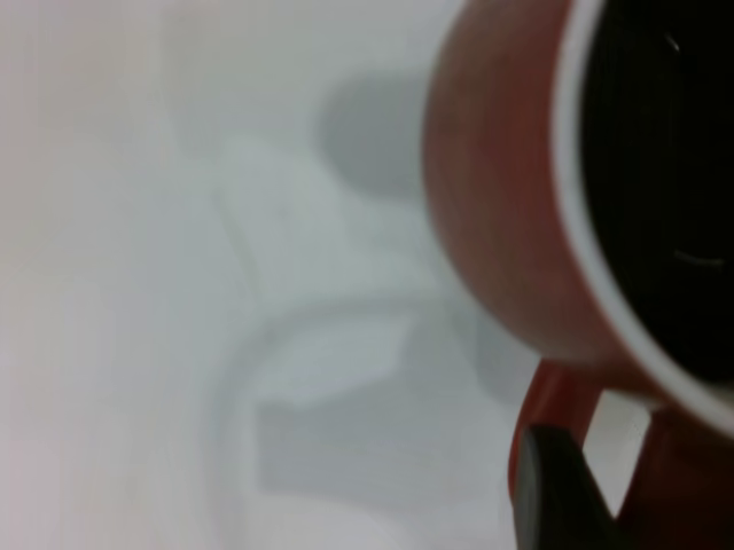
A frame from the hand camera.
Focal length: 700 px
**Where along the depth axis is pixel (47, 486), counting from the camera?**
From the lens, pixel (47, 486) is about 7.2 inches away.

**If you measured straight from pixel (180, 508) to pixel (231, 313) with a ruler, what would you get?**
The actual distance between pixel (180, 508) and pixel (231, 313) is close to 2.1 inches.

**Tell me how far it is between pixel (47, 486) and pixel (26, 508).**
Measured in 3D, the distance from pixel (47, 486) to pixel (26, 508) is 0.3 inches.

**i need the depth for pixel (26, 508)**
Seen from the camera, pixel (26, 508) lies at a depth of 7.2 inches.

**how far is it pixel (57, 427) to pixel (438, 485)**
The actual distance between pixel (57, 427) and pixel (438, 485) is close to 3.9 inches.

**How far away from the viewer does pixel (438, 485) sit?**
The z-distance from the camera to pixel (438, 485) is 7.4 inches.

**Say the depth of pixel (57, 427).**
Along the camera's viewing axis, pixel (57, 427) is 7.1 inches out.

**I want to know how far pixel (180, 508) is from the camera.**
By my estimate, pixel (180, 508) is 7.3 inches from the camera.

